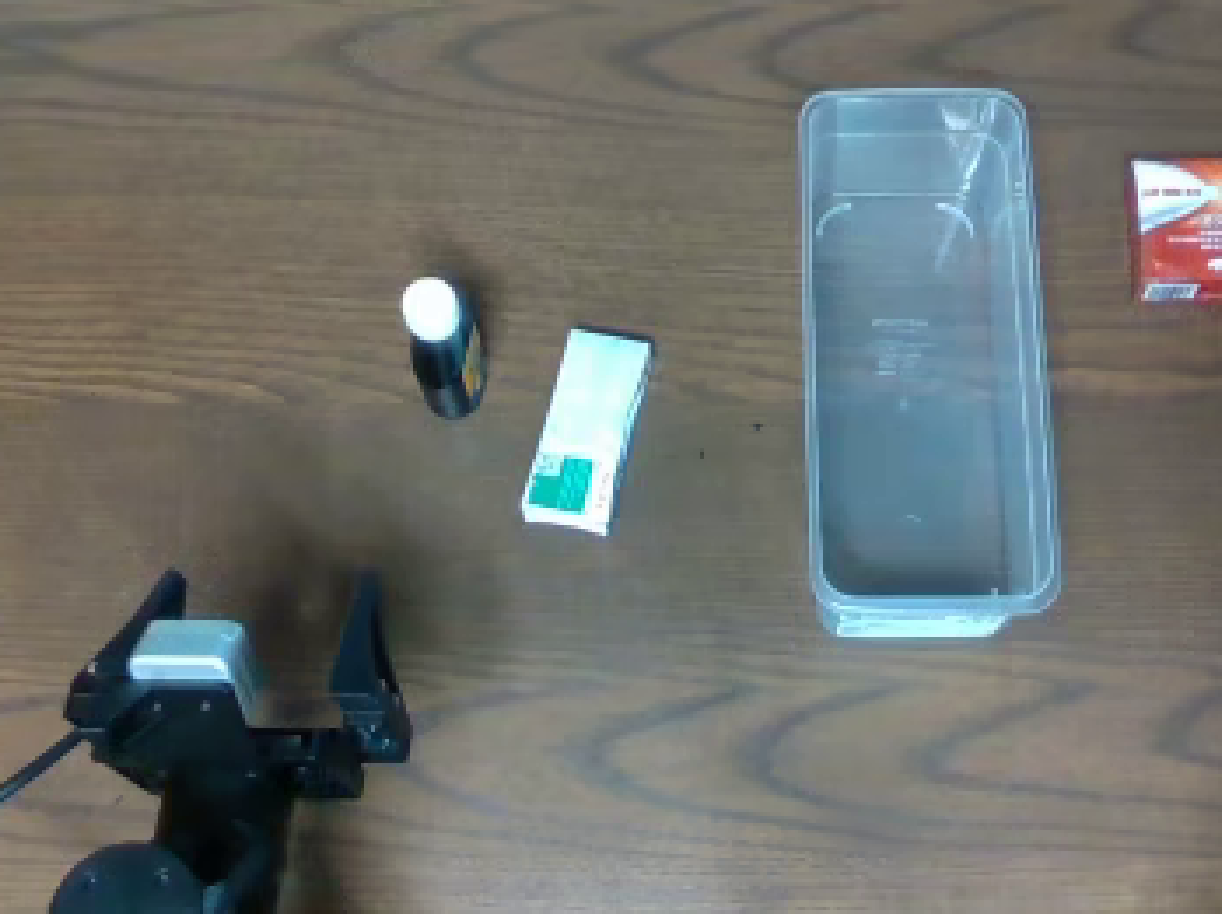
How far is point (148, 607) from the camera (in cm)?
73.8
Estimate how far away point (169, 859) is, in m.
0.603
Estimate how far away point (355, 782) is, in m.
0.731
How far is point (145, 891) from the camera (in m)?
0.597
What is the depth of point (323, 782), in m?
0.718
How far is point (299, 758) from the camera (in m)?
0.685
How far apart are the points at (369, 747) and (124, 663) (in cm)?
11.5
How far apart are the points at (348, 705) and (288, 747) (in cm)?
3.1
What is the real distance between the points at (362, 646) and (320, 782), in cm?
6.5
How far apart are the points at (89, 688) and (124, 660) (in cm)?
1.9
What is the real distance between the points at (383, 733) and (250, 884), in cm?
8.5
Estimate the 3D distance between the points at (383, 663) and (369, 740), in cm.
4.1
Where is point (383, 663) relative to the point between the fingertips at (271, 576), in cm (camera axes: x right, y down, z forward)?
5.5, 4.1, -1.1
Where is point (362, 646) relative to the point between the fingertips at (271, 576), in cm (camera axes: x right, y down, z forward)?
5.2, 2.9, -4.5
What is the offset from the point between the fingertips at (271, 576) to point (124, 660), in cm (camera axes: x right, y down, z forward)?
-5.4, 3.5, -4.6
